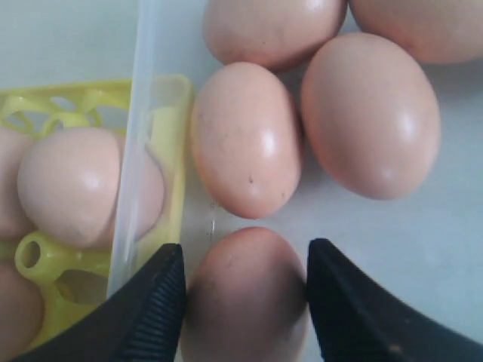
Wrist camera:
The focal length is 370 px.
Query: Along the approach axis only, how far from the fingertips to the egg at pixel 371,108?
Result: 0.8 cm
Query: If the end effector should aim straight at the egg at pixel 371,108, what in-plane move is needed?
Result: right: 3.7 cm and up: 5.1 cm
